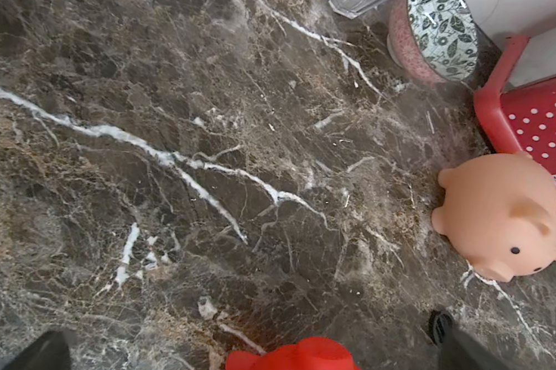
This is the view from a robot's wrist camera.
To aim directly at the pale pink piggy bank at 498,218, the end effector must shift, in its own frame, down.
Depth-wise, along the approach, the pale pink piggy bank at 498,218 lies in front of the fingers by 21.7 cm.
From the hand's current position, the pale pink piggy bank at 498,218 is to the right.
